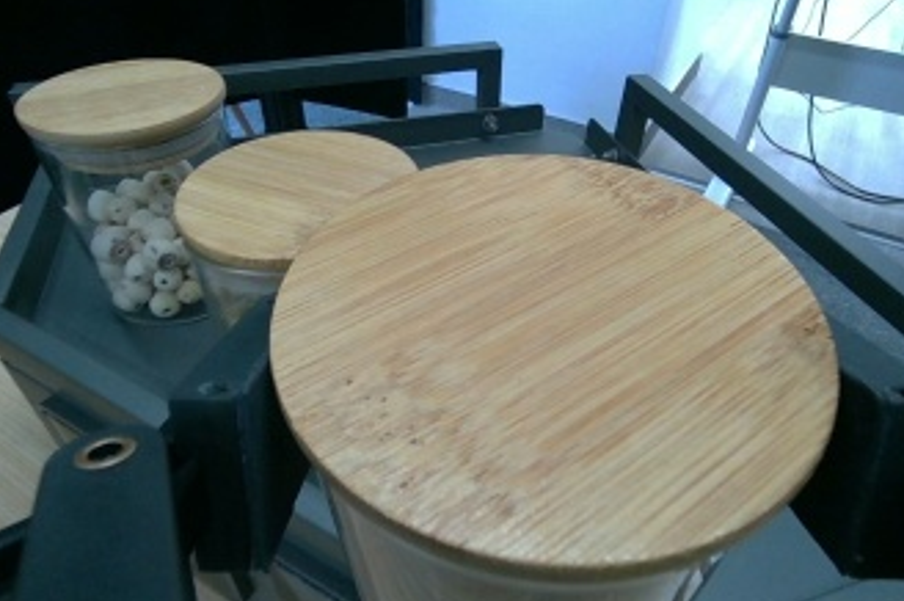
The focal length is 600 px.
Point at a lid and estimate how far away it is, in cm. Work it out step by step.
Pixel: (552, 357)
Edges: (276, 385), (836, 385)
Apparent size = 836 − 276 = 560 px
Actual size ≈ 6.4 cm
Distance = focal length × actual size ÷ apparent size = 600 × 6.4 ÷ 560 = 6.9 cm
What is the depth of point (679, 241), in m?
0.086
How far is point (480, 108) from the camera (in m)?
0.363
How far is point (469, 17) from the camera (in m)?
1.720
